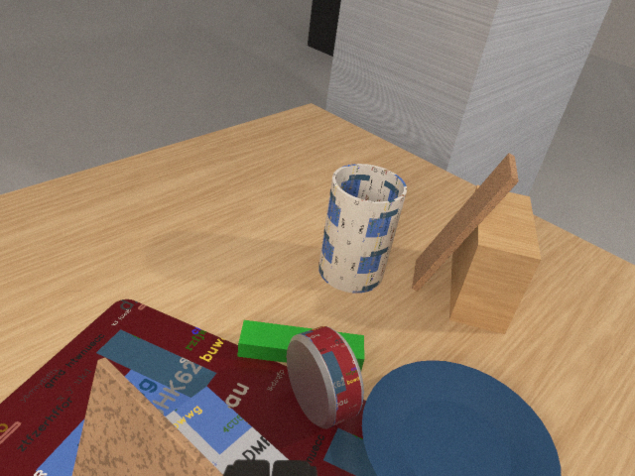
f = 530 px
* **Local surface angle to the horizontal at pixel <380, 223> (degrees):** 90°
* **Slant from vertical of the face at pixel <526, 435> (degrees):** 70°
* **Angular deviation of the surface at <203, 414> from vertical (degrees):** 90°
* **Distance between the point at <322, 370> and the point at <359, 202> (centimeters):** 20 cm
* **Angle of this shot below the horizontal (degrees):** 36°
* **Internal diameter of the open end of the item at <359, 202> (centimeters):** 8 cm
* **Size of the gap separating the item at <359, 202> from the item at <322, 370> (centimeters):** 13 cm
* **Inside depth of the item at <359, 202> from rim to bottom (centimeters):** 12 cm
